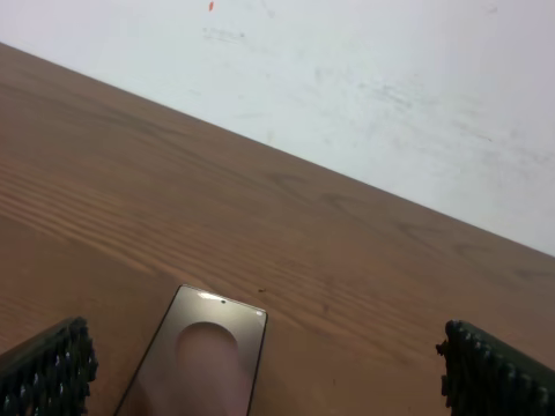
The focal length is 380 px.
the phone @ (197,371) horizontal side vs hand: left
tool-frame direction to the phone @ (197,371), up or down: down
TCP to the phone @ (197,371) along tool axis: 11.1 cm
